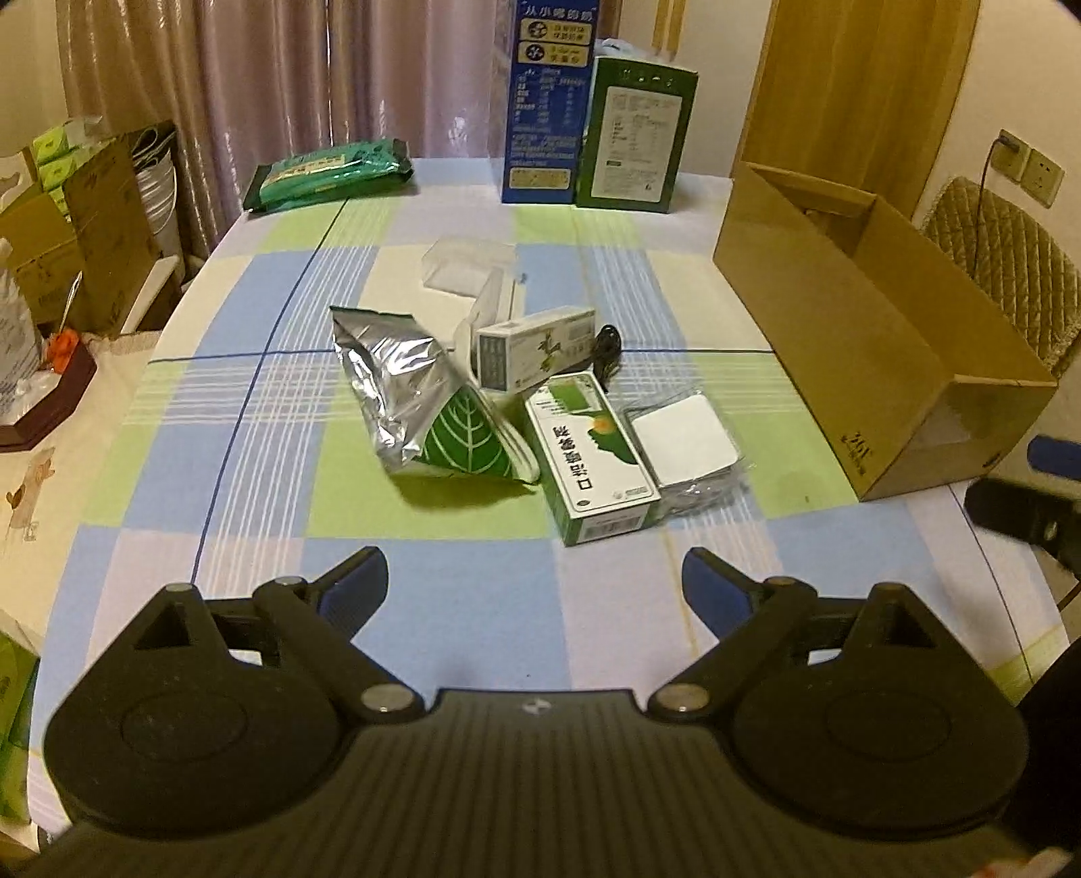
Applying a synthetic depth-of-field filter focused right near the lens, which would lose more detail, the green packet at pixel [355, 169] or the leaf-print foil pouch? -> the green packet
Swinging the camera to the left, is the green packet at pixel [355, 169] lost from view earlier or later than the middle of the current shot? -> later
